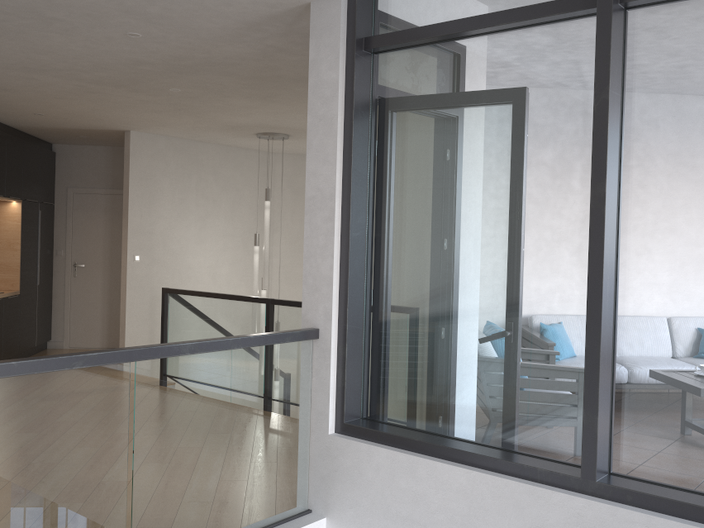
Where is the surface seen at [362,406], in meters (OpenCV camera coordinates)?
(0.05, 0.70, 3.61)

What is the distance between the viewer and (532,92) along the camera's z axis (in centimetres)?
302

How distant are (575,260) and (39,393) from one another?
6.71 feet

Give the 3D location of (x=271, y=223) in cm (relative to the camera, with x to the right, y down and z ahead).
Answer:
(-109, -55, 994)

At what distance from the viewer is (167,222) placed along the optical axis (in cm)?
864

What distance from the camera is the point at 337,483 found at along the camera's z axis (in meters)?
3.49

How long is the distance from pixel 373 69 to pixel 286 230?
653cm

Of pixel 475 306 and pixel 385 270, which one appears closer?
pixel 475 306

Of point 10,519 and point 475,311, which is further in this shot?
point 475,311

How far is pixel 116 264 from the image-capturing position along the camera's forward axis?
9793 mm

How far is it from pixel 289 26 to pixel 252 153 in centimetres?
568

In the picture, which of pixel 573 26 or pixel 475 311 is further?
pixel 475 311

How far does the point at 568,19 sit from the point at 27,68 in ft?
13.1

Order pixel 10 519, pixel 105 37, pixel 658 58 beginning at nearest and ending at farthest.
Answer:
pixel 10 519 → pixel 658 58 → pixel 105 37

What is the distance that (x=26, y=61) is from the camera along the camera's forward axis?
505 centimetres

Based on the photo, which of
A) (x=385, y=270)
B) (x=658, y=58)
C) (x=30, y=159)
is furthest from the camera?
(x=30, y=159)

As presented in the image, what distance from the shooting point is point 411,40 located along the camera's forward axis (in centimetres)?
333

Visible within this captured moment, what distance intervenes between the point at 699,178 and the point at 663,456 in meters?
1.02

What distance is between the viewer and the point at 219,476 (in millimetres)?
3144

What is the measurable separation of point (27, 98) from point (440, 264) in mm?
4744

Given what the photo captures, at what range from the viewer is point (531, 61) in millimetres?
3024

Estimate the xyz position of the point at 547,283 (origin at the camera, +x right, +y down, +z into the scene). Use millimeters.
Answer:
(798, 81, 2986)

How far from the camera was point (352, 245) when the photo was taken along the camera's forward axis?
351cm
